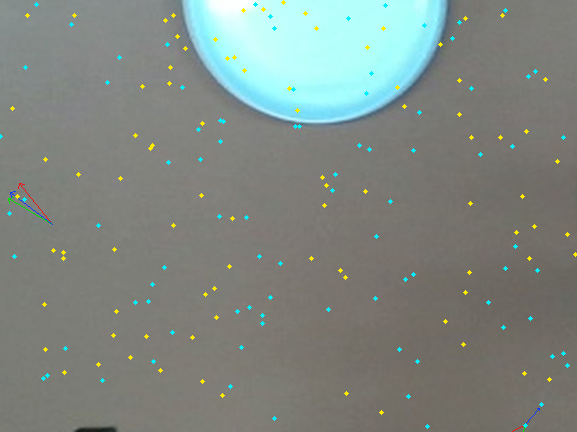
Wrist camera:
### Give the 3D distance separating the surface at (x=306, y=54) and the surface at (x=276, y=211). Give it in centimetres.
12.1 cm

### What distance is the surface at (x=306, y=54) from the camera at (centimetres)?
61.9 cm

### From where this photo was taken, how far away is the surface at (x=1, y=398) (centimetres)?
68.5 cm

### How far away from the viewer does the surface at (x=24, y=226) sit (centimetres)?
65.9 cm

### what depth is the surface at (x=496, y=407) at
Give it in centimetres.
66.4 cm

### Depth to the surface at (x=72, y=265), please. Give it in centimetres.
66.2 cm

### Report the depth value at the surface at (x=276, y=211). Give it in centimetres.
64.6 cm

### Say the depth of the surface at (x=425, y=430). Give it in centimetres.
67.0 cm

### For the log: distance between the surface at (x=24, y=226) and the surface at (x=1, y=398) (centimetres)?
13.6 cm

